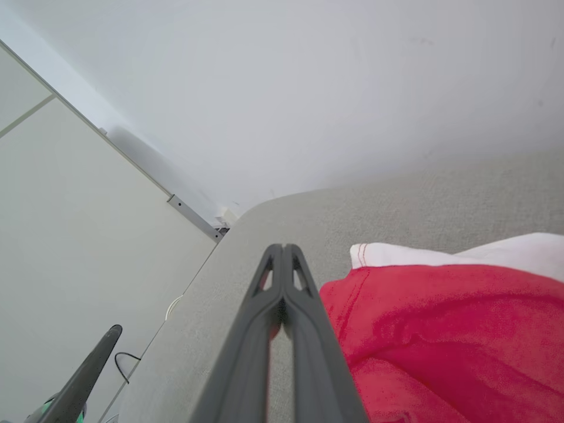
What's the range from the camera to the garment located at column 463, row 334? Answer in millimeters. About 147 millimeters.
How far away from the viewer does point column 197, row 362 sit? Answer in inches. Roughly 15.2 inches.
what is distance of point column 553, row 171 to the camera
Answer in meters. Point column 553, row 171 sits about 0.227 meters away.
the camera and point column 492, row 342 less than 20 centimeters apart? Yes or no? yes
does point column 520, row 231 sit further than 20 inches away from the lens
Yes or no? no
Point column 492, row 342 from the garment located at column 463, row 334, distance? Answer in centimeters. They're about 1.3 centimeters apart.
